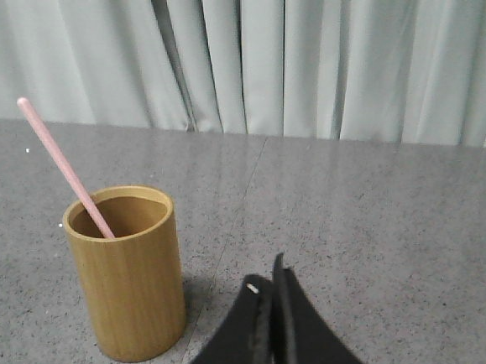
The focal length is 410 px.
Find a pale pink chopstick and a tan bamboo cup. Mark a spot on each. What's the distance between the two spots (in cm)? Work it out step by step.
Pale pink chopstick: pixel (64, 167), depth ≈ 32.3 cm
Tan bamboo cup: pixel (126, 273), depth ≈ 30.8 cm
Gap across the image ≈ 9.5 cm
Depth gap = 32.3 - 30.8 = 1.5 cm
Total distance = √(gap across the image² + depth gap²) = √(9.5² + 1.5²) = 9.6 cm
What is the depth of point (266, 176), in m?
0.652
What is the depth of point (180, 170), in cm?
66.8
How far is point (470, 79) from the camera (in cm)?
70.0
